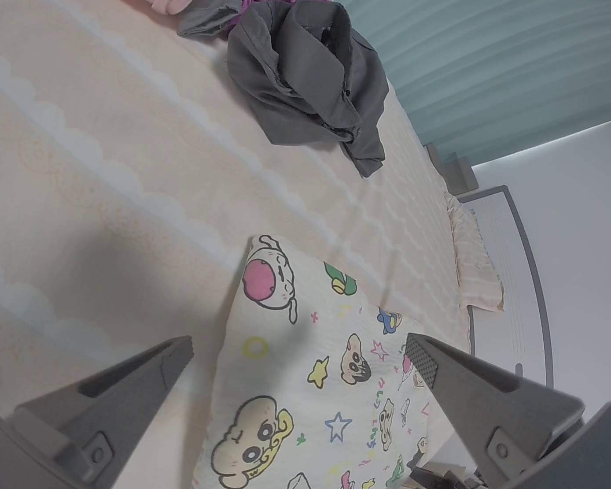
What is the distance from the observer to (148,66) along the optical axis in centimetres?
11.2

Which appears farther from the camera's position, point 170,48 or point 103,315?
point 170,48

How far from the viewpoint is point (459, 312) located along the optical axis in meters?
0.856

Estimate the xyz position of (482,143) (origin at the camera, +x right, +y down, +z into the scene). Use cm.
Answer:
(140.2, -76.4, 141.7)

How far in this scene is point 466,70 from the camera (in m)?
0.971

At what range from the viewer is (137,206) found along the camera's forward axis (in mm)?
103

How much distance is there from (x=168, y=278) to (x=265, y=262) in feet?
0.186

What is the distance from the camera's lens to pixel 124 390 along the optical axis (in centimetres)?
4.7

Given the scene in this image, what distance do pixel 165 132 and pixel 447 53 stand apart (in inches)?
62.50

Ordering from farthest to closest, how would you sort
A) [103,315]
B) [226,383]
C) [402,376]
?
[402,376] → [226,383] → [103,315]

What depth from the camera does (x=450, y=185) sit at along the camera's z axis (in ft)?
5.300

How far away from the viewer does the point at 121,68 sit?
97mm

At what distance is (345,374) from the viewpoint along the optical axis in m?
0.159

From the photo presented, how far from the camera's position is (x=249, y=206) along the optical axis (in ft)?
0.529

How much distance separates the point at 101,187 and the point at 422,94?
167.9 cm

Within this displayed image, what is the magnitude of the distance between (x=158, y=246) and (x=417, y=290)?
447 millimetres

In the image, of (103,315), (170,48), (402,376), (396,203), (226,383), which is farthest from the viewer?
(396,203)

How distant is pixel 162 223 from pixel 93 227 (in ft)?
0.121

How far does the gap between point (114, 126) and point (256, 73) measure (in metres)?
0.109

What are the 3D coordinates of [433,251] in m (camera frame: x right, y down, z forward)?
(0.375, 0.025, 0.621)

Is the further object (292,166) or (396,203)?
(396,203)

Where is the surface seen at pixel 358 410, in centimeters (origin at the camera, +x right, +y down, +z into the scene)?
(4.2, 13.0, 15.4)

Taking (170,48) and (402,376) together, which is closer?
(170,48)
